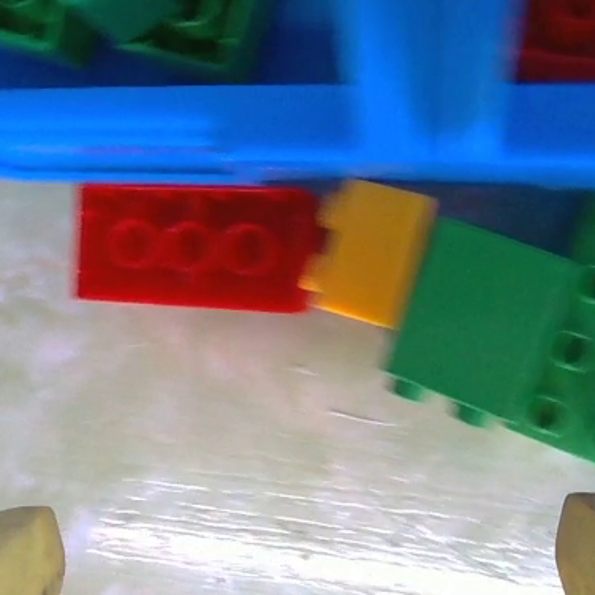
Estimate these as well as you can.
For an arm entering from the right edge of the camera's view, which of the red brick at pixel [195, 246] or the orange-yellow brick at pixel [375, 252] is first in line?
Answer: The orange-yellow brick.
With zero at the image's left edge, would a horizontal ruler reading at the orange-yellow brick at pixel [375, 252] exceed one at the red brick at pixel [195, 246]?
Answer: Yes.
